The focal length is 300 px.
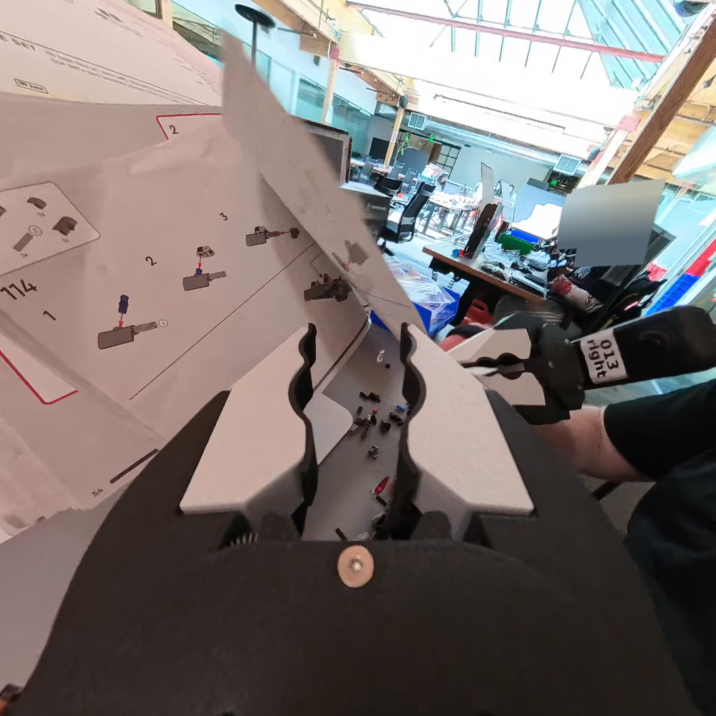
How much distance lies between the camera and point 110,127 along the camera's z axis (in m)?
0.174

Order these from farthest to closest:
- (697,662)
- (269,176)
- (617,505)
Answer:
(617,505)
(697,662)
(269,176)

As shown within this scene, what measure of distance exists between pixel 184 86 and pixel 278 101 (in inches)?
7.09

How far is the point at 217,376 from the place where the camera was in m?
0.198

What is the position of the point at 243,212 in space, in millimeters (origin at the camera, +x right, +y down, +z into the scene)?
(-86, -109, 225)

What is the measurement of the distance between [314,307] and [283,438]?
196 mm

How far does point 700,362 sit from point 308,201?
0.265m

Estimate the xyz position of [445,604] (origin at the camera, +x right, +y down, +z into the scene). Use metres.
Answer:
(0.013, 0.037, 0.045)

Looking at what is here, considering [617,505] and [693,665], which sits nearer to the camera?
[693,665]

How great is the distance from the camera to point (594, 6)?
4.032 metres

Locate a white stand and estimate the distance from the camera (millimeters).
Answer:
[329, 422], 450 millimeters

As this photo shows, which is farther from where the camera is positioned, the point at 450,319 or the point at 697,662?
the point at 450,319

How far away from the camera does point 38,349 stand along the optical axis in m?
0.141

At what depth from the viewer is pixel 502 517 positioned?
0.198 ft

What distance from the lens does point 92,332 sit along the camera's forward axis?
15.7 centimetres

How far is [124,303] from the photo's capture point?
0.554 ft

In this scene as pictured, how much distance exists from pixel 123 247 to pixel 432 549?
0.213 m

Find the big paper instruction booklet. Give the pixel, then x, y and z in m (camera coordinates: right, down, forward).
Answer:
[162, 248], at (-0.121, -0.068, 0.186)

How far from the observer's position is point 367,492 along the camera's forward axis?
0.377m
